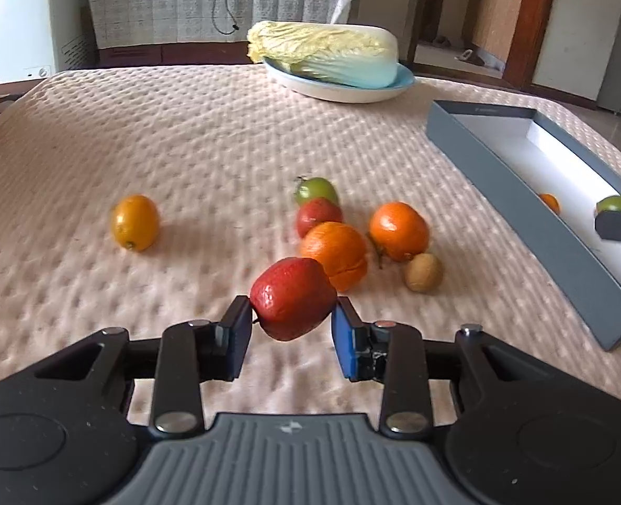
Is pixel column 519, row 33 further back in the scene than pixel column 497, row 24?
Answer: nope
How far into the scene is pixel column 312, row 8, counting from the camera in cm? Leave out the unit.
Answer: 148.4
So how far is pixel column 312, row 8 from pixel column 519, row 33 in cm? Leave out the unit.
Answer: 170.0
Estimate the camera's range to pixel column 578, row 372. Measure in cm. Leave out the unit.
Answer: 19.3
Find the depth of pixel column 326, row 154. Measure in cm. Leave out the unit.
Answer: 34.8
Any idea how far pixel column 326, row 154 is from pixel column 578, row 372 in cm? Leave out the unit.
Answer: 27.4
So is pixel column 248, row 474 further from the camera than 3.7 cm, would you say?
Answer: yep
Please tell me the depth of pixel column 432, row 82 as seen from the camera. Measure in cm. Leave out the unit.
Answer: 56.4
